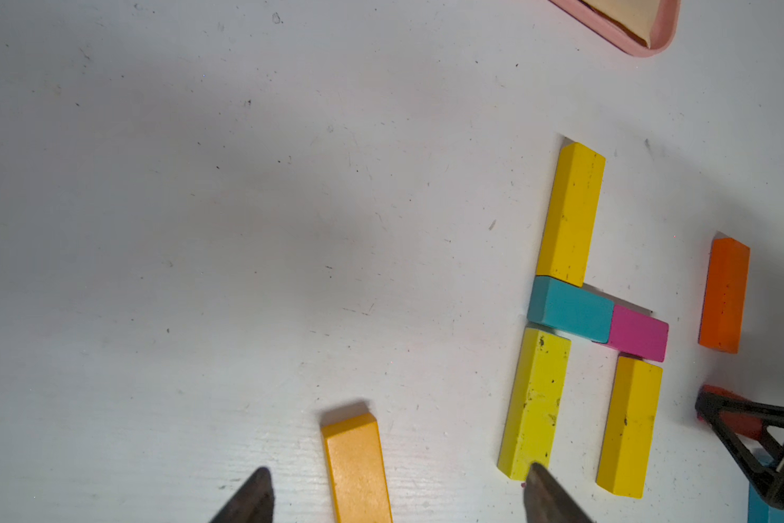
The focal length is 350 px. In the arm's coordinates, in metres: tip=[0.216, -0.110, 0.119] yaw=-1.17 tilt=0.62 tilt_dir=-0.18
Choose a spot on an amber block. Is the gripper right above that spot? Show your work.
Amber block: at (357, 484)
Where the gripper would land: (325, 386)
Offset right in the image ~ 0.014 m
Offset up in the image ~ -0.045 m
Image right, in the arm's axes = (cos(yaw), sin(yaw)) = (cos(-1.17), sin(-1.17)) = (0.390, -0.921)
Image up, in the arm's axes = (-sin(yaw), cos(yaw)) = (0.921, 0.390)
Move = offset right * image right + offset up * image up = 0.014 * (0.390, -0.921) + (-0.045) * (0.921, 0.390) = (-0.036, -0.030) m
Goal = tip + move = (0.216, -0.110) + (-0.036, -0.030) = (0.180, -0.140) m
Distance to move = sqrt((-0.036)**2 + (-0.030)**2) = 0.047 m
Lined up (within 0.02 m)? 0.047 >= 0.02, so no
